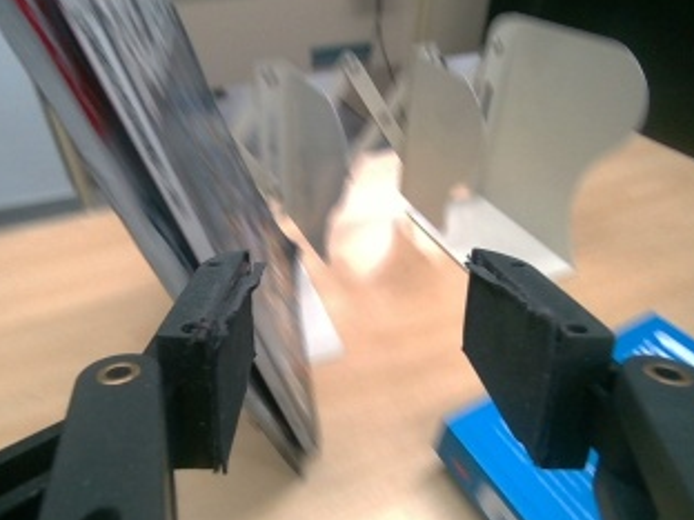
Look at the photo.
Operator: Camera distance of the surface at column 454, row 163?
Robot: Estimated at 38.1 cm.
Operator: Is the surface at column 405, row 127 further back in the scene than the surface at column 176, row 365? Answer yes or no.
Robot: Yes.
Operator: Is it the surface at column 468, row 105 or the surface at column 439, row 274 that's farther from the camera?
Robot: The surface at column 439, row 274 is further.
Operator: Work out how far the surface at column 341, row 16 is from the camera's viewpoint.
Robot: I'd say 153.0 cm.
